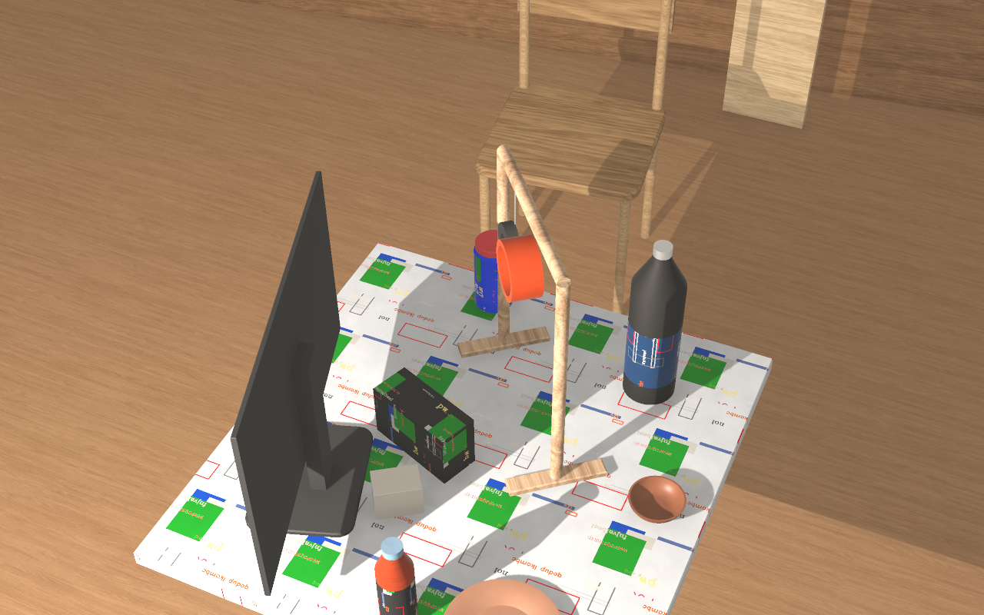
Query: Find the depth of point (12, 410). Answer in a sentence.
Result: Its depth is about 3.4 metres.
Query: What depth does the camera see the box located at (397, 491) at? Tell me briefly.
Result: About 2.0 metres from the camera.
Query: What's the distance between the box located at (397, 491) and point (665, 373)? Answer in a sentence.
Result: The distance is about 0.5 metres.
